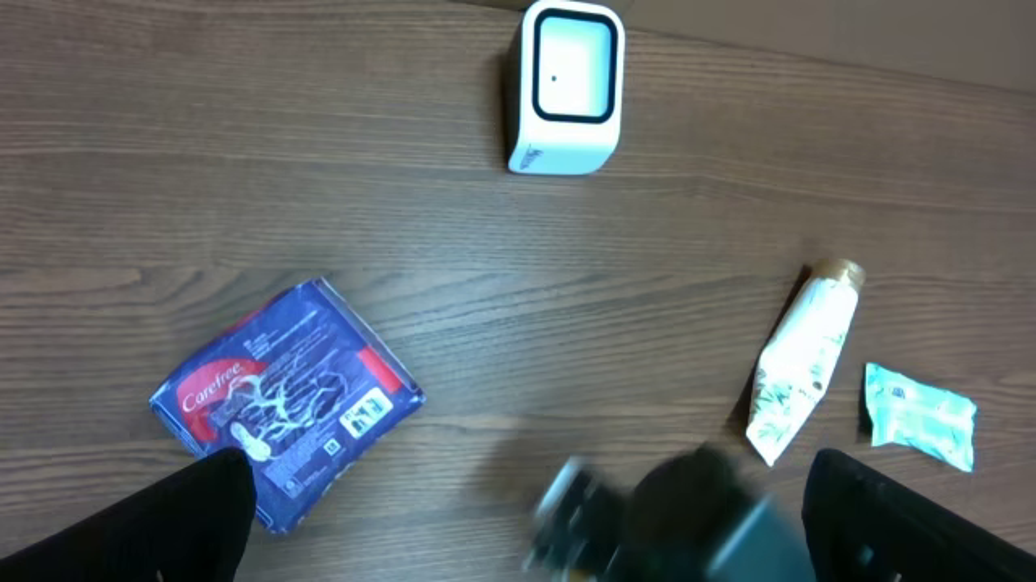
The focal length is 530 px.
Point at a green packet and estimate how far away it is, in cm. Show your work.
Location: (923, 417)
Edge pixels: (911, 445), (927, 386)
Apparent size = sqrt((927 - 911)^2 + (445 - 386)^2) = 61 px
Real size: about 6.7 cm
Distance from the camera = focal length * real size / apparent size = 530 * 6.7 / 61 = 58.2 cm
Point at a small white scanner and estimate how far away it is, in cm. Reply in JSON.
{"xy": [562, 75], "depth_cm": 42.0}
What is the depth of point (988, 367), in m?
0.62
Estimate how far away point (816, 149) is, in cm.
59.1
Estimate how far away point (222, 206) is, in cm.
40.4
